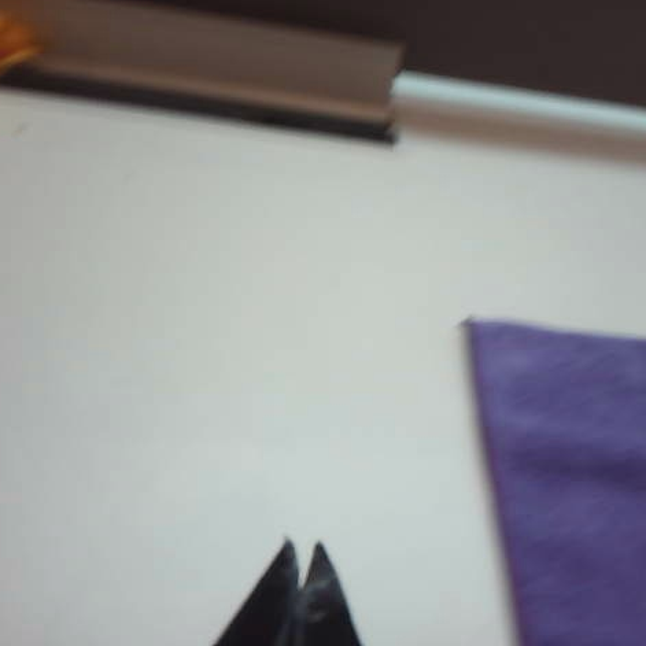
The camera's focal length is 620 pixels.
Q: How much reach is still needed along the approach axis to get level with the cloth near [639, 453]? A rough figure will do.
A: about 156mm
Q: Operator question: is the cloth near [639, 453] to the gripper's left in this view?
A: no
